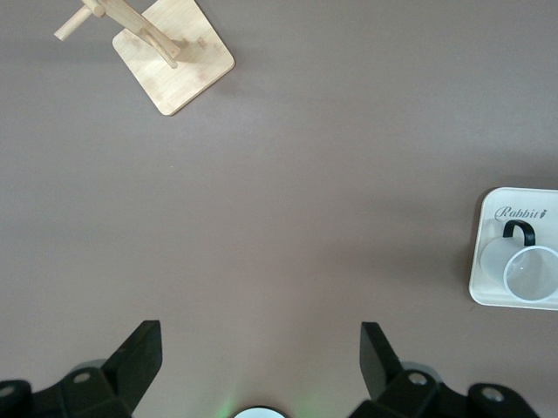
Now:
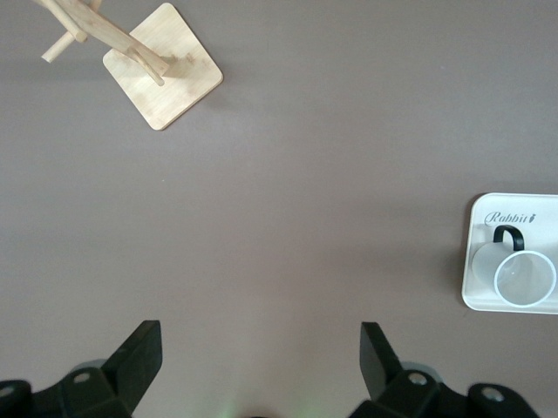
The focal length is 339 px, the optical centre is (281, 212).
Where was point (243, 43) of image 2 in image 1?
[256, 29]
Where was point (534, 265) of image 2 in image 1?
[544, 260]
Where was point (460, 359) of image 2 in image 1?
[465, 353]
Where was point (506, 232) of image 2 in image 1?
[516, 227]
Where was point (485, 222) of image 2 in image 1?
[495, 217]
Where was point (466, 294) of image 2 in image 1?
[473, 289]
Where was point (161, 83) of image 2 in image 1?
[174, 65]
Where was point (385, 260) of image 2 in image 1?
[393, 253]
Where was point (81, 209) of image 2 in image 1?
[88, 194]
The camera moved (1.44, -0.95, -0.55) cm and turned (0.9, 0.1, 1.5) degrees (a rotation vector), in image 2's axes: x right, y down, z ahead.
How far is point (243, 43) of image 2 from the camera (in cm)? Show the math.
Match in image 1: (256, 29)
Lens distortion: small
With the camera's turn undone = (256, 29) rotated by (-0.9, -0.1, -1.5) degrees = (251, 37)
Parallax in x = 251 − 243 = 8 px, too small to triangulate
Depth ≈ 58.9 cm
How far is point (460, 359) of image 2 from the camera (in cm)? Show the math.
Match in image 1: (465, 353)
Lens distortion: small
With the camera's turn undone = (465, 353) rotated by (-0.9, -0.1, -1.5) degrees = (469, 354)
Parallax in x = 469 − 460 = 9 px, too small to triangulate
Depth ≈ 65.1 cm
